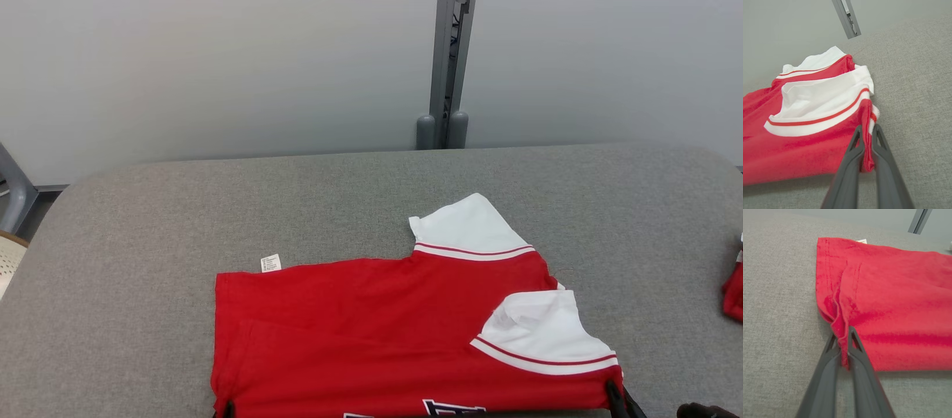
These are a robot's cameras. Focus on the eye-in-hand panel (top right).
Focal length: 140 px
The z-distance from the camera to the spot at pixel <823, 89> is 199 millimetres.
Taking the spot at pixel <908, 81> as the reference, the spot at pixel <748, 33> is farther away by 555 millimetres.
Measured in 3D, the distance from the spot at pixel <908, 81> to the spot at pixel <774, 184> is 194 millimetres.
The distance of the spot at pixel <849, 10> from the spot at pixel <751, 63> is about 573 millimetres.
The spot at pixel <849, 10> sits 637 millimetres from the camera.
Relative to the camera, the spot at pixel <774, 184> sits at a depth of 159 millimetres.
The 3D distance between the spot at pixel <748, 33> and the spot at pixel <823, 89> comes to 739 millimetres.
